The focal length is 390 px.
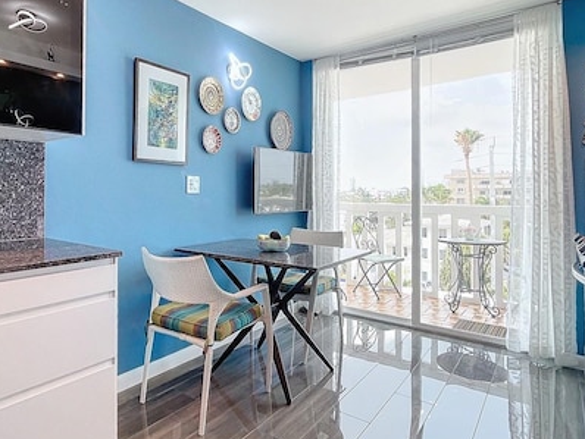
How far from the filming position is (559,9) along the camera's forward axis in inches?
115

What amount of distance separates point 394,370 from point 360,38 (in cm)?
265

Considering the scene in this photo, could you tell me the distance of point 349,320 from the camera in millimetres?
3936

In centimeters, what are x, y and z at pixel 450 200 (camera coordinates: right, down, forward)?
(133, -20, 371)

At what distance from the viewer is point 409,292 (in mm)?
4090

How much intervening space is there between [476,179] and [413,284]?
3.37ft

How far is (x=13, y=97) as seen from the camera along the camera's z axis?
1.33m

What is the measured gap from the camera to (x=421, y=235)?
372 cm

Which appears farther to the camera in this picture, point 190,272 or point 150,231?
point 150,231

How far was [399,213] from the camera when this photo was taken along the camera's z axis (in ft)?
13.4

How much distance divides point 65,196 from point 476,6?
10.0 feet

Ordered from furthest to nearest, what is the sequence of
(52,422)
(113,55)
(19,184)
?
(113,55)
(19,184)
(52,422)

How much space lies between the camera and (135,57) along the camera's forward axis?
223 centimetres

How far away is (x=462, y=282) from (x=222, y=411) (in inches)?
107

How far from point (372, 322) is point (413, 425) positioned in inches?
65.0

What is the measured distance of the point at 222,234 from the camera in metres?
3.08

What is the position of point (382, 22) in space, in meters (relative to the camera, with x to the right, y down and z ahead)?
(0.70, -1.58, 3.14)

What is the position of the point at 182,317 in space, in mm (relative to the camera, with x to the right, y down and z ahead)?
(-593, 513, 2091)

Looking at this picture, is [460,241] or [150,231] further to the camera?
[460,241]

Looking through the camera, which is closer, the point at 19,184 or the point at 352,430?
the point at 19,184

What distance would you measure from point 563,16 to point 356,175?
6.22ft

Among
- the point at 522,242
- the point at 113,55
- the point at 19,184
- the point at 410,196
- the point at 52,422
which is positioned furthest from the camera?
the point at 410,196

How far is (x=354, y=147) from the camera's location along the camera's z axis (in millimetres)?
3952
